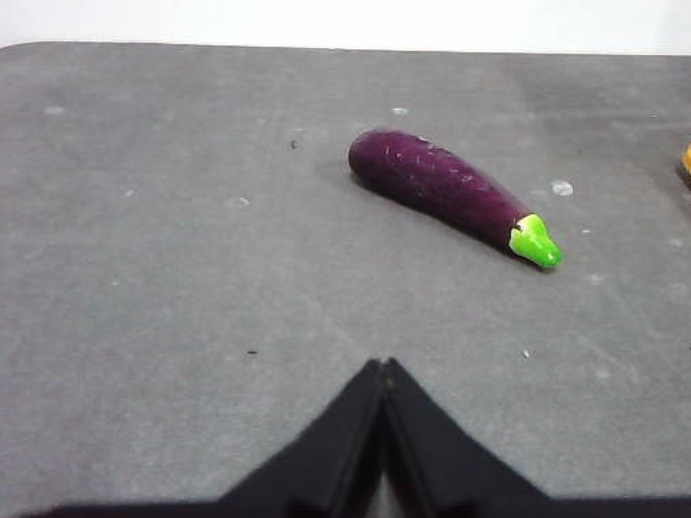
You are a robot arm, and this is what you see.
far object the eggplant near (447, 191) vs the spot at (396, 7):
The spot at (396, 7).
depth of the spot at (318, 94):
0.60 m.
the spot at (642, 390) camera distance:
0.28 m.
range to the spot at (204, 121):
0.54 m.
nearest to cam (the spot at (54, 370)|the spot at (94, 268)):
The spot at (54, 370).
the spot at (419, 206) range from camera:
0.41 m.
